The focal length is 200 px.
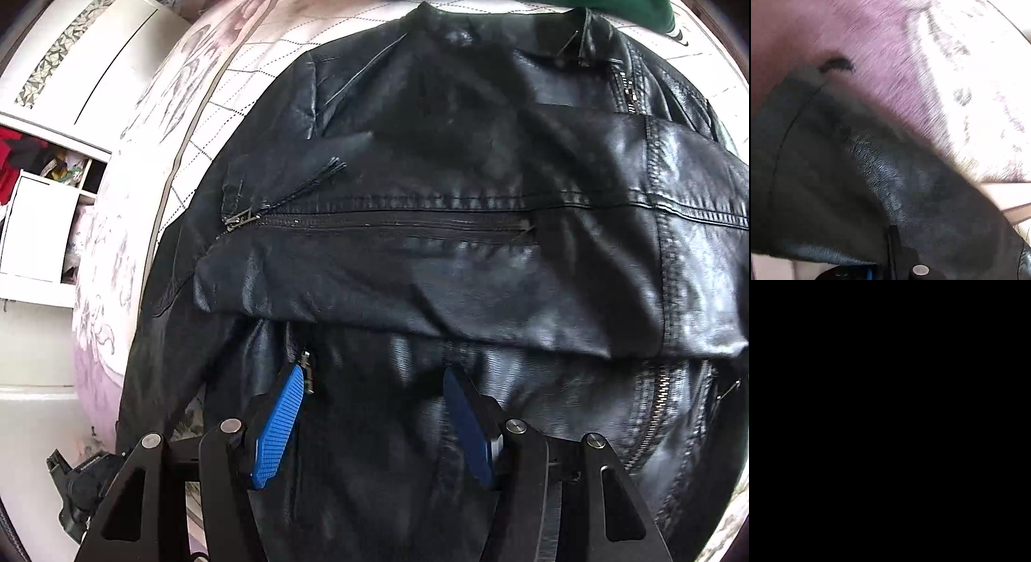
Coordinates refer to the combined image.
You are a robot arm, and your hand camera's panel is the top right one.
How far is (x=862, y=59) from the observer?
0.13 metres

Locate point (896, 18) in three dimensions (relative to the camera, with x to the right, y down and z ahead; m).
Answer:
(0.007, -0.115, 0.166)

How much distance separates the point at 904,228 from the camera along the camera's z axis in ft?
0.36

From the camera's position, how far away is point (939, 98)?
0.16 m

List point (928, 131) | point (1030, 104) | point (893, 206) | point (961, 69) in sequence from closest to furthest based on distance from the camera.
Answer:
point (893, 206) < point (928, 131) < point (961, 69) < point (1030, 104)

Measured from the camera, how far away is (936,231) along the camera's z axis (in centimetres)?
11.9

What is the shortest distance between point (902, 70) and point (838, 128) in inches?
2.89

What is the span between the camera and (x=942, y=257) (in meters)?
0.11

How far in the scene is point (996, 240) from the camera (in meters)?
0.14

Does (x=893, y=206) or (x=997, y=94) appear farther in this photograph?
(x=997, y=94)

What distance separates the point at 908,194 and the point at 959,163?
5.8 cm

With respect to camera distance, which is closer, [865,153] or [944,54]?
[865,153]

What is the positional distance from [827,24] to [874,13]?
4.6 centimetres

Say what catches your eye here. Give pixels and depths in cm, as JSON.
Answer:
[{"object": "lilac bedspread", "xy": [818, 20], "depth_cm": 12.6}, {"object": "lilac bed", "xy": [843, 20], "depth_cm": 13.6}]

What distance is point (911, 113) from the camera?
141 mm

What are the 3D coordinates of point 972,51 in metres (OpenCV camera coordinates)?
(0.100, -0.113, 0.220)

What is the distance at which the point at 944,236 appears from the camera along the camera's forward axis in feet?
0.39

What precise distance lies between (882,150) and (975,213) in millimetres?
86
